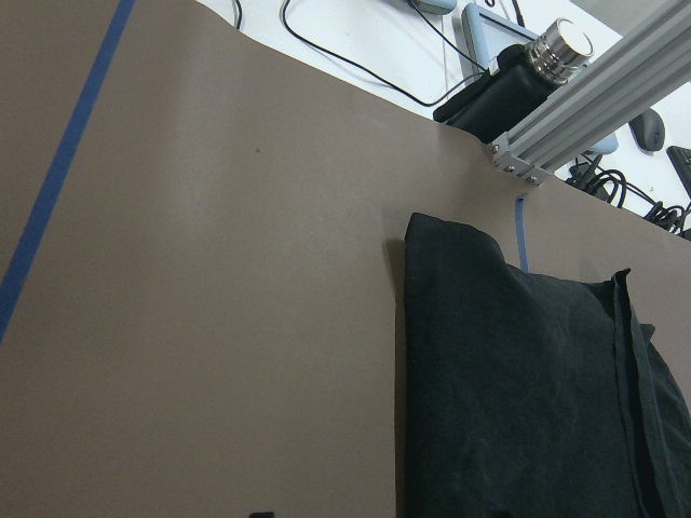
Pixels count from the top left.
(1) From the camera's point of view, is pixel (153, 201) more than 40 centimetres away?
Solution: No.
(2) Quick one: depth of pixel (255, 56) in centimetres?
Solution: 43.3
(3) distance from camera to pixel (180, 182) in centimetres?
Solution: 35.0
